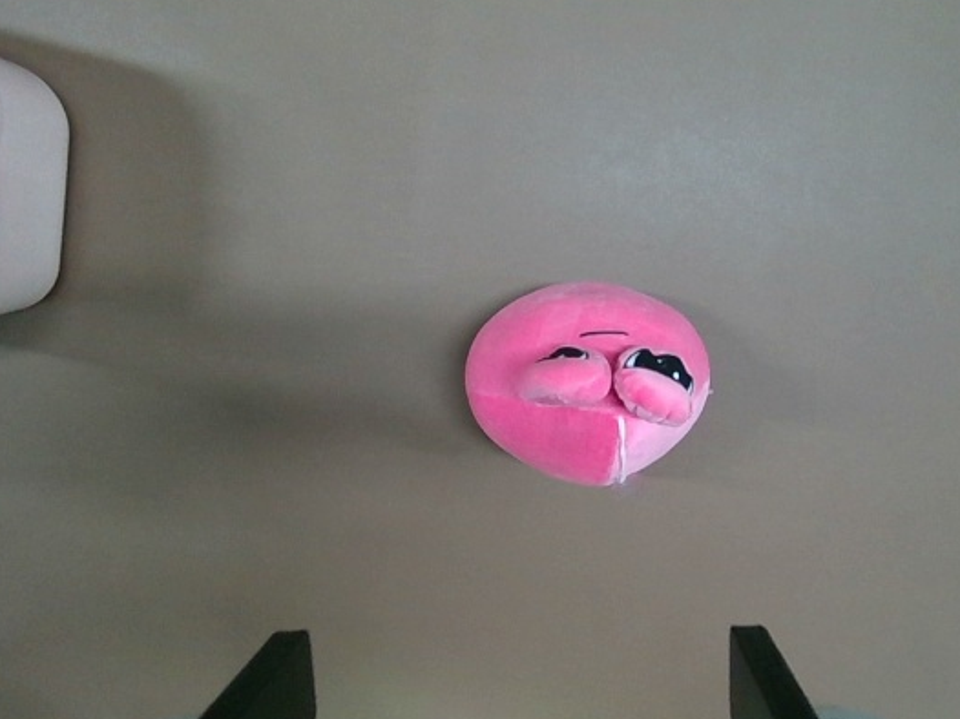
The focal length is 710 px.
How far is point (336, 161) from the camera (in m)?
0.59
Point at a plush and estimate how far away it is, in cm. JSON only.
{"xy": [586, 371], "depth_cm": 43.4}
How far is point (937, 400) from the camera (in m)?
0.64
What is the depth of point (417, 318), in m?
0.61
